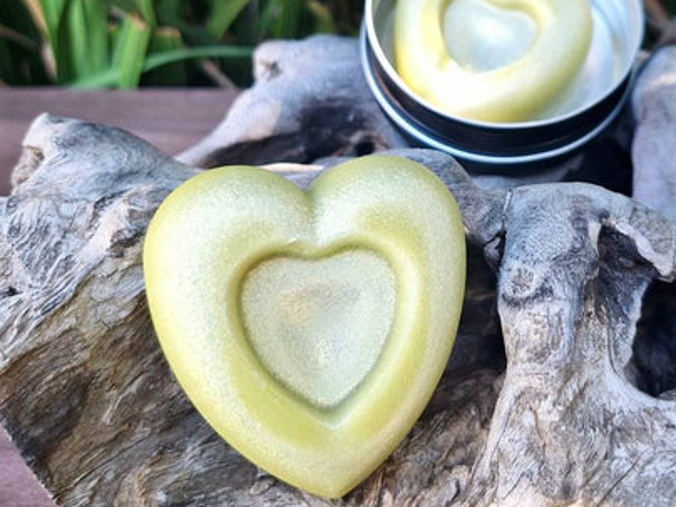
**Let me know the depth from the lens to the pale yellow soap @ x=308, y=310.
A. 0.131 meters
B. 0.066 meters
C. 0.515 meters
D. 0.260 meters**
D. 0.260 meters

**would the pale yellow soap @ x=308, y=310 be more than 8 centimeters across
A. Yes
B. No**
B. No

